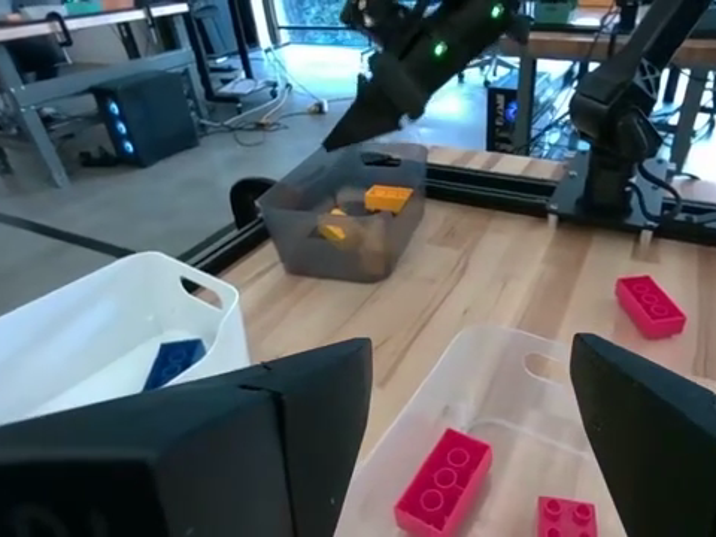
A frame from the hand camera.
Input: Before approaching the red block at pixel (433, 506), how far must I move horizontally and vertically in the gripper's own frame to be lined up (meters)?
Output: Left 0.007 meters, down 0.168 meters.
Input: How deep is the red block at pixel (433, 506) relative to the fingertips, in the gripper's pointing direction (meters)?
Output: Approximately 0.120 meters.
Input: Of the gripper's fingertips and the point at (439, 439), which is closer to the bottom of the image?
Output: The point at (439, 439).
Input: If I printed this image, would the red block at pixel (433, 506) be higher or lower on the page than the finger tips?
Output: Lower.
